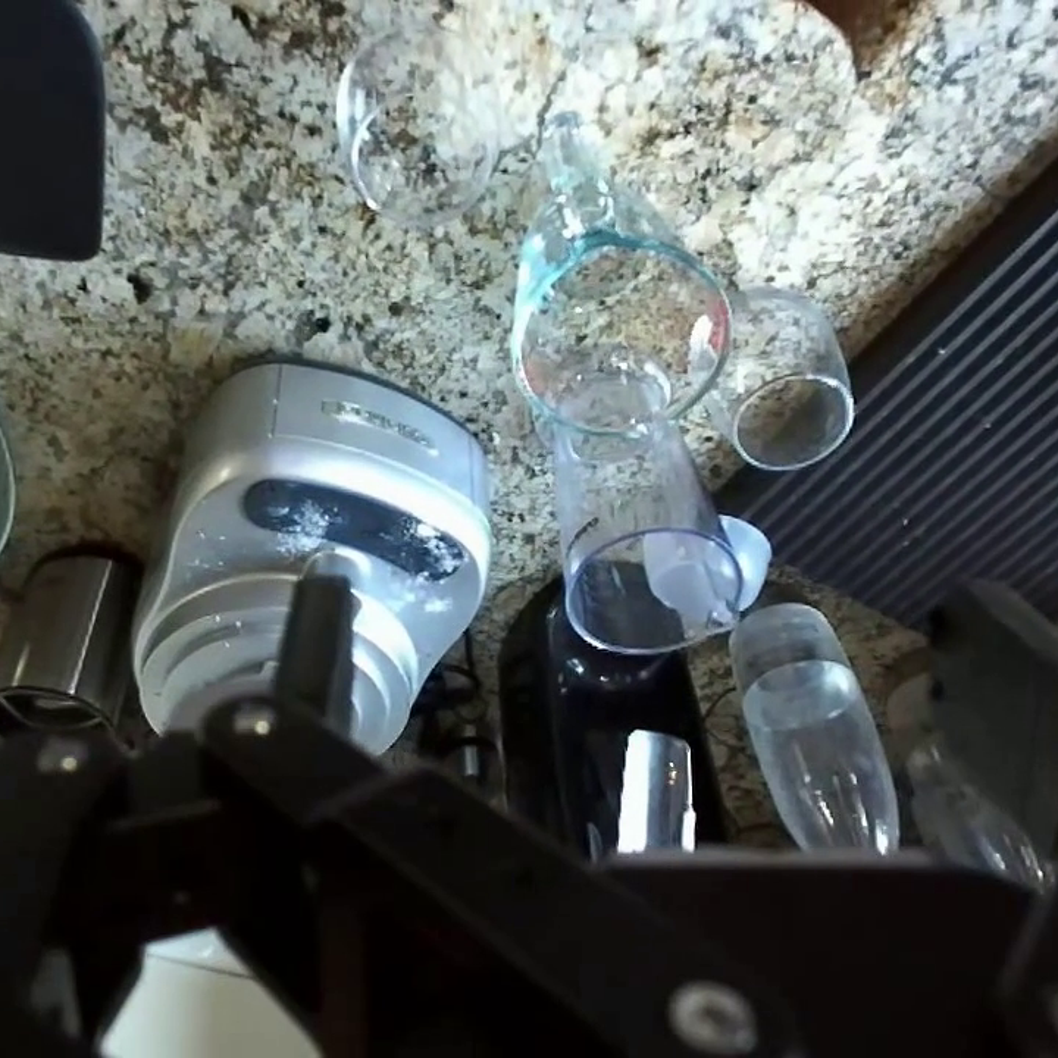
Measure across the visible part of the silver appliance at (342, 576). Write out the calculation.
Actual size: about 19.4 cm
Edge pixels: (168, 525), (472, 615)
Size in pixels = sqrt((472 - 168)^2 + (615 - 525)^2) = 317 px
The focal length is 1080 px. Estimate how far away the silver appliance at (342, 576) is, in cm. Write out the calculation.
Distance from the camera = focal length * actual size / size in pixels = 1080 * 19.4 / 317 = 66.1 cm
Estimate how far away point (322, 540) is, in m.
0.633
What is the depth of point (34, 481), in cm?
76.5
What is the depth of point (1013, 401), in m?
0.720
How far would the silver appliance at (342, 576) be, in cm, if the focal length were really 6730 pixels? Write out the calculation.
Distance from the camera = focal length * actual size / size in pixels = 6730 * 19.4 / 317 = 411.9 cm
